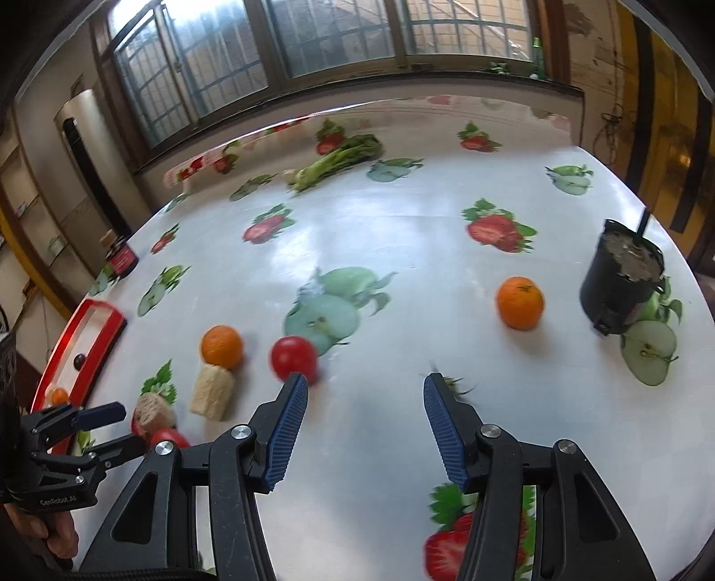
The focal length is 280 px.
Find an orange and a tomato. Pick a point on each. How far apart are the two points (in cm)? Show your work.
Orange: pixel (521, 303), depth ≈ 15.5 cm
Tomato: pixel (294, 358), depth ≈ 16.0 cm
Offset across the image ≈ 14.6 cm
Depth offset = 16.0 − 15.5 = 0.5 cm
Distance = √(offset across the image² + depth offset²) = √(14.6² + 0.5²) = 14.6 cm
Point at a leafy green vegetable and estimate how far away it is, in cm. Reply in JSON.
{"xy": [338, 161], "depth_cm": 38.1}
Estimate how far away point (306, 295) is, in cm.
22.8
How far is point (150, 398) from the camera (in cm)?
15.8
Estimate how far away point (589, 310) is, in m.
0.156
